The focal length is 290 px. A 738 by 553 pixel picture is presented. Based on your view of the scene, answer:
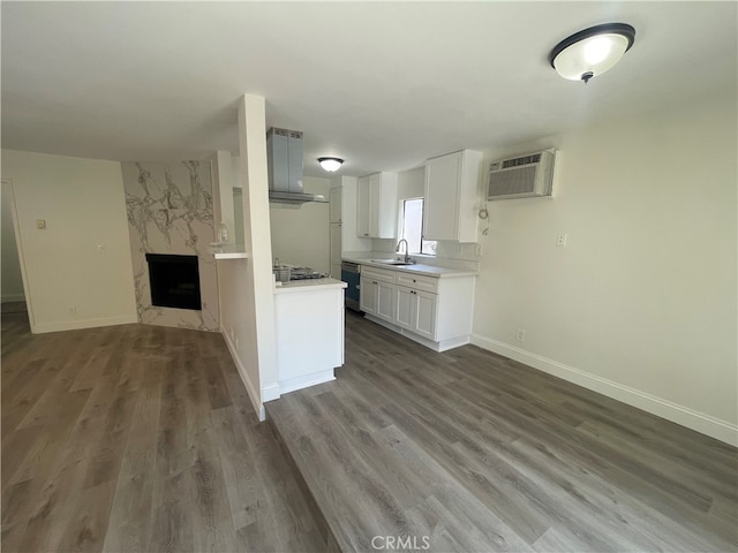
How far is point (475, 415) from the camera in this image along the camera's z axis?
7.34 ft

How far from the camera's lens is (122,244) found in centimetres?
425

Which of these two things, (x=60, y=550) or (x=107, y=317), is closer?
(x=60, y=550)

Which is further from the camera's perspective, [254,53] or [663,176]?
[663,176]

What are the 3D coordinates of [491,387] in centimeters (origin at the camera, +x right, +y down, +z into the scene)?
(110, 100, 264)

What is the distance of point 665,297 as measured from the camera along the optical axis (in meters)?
2.21

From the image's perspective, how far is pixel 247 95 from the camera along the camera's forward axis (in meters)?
1.99

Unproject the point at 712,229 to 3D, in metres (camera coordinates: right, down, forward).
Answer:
(2.32, -0.32, 1.99)

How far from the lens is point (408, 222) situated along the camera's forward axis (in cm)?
477

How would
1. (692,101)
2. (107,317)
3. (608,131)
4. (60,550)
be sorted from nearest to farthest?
(60,550) → (692,101) → (608,131) → (107,317)

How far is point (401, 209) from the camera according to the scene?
480 centimetres

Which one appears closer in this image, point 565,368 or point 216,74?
point 216,74

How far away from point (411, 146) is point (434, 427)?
8.90ft

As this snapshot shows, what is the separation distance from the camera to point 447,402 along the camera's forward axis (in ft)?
7.87

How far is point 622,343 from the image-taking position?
2.45 m

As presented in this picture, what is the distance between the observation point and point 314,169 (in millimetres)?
4414

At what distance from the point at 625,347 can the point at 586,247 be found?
2.90ft

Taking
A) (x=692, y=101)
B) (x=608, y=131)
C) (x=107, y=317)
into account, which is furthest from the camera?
(x=107, y=317)

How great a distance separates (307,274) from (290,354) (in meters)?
0.85

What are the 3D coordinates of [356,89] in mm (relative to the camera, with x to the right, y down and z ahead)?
(-78, -1212, 1905)

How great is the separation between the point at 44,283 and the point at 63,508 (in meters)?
3.78

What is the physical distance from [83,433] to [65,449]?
6.0 inches

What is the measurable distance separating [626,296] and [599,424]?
1.04 meters
